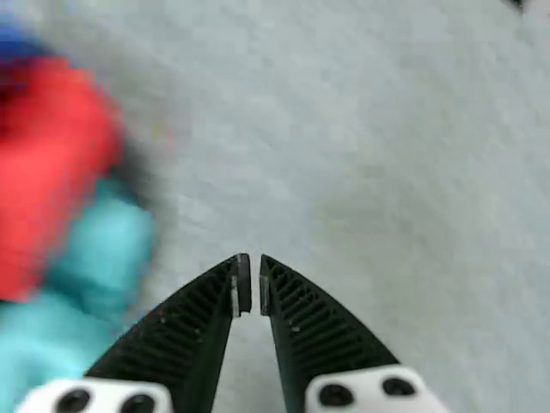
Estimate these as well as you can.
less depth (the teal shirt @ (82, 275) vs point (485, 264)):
the teal shirt @ (82, 275)
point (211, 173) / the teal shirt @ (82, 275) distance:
9 cm
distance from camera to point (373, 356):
9 cm
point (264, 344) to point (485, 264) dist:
16 cm
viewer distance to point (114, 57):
22 cm
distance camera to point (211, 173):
23 cm
